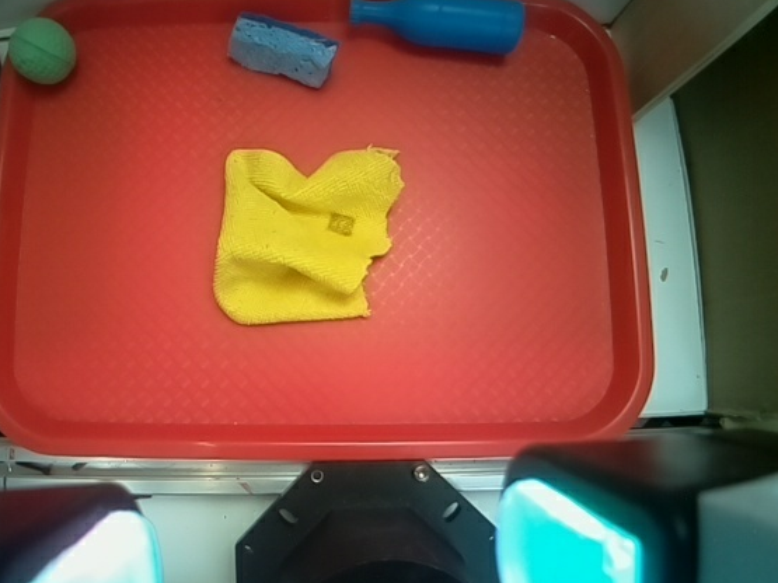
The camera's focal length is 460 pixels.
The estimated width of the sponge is 3.3 cm.
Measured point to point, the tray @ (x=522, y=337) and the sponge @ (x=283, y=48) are 23.9 cm apart.
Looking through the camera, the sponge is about 28.9 cm away.
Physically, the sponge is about 6.8 cm in length.
